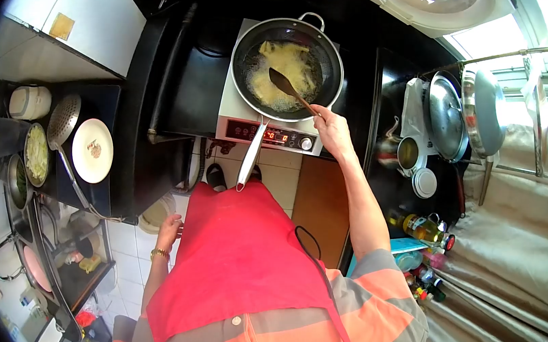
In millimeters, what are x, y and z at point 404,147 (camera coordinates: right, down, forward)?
(474, -86, 650)

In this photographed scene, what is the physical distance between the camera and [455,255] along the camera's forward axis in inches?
22.18

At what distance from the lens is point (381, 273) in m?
0.278

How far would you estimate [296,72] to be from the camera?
60.9cm

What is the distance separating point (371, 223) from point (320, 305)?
25.7 cm

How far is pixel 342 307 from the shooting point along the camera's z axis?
0.691ft

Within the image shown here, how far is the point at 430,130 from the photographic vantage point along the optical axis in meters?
0.592

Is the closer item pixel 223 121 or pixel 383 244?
pixel 383 244

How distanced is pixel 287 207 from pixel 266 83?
1143 mm

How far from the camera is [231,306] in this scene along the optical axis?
0.635 feet

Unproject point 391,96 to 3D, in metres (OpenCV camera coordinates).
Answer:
(0.469, -0.302, 0.705)

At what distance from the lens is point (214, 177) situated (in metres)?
1.366

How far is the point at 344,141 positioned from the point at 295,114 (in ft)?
0.783

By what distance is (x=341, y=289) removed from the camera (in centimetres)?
24.9

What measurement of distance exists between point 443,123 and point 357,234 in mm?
571

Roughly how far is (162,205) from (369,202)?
1.178m

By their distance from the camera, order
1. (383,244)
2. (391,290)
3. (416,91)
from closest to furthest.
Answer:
(391,290) < (383,244) < (416,91)

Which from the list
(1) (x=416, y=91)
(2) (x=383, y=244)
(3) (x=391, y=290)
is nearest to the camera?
(3) (x=391, y=290)

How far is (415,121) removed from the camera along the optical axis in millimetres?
653

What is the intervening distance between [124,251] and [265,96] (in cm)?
171.9

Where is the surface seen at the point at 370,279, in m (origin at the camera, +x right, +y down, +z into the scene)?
(0.152, 0.176, 0.276)

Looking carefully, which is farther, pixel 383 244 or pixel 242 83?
pixel 242 83
